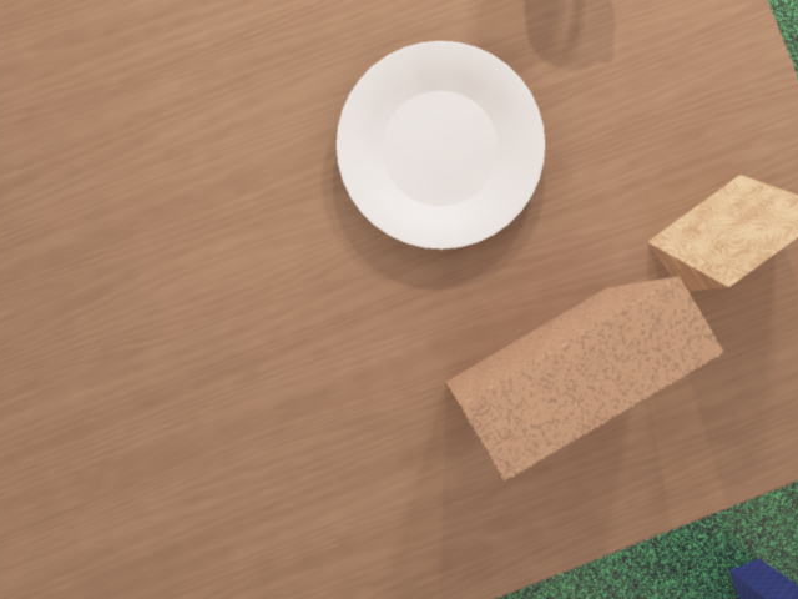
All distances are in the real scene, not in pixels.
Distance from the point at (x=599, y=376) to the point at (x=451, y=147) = 32.0cm
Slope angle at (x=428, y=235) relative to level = 27°
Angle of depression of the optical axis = 89°
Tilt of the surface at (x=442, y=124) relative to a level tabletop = 0°
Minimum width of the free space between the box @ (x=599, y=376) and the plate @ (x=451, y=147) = 9.9cm
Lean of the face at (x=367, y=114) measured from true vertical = 63°
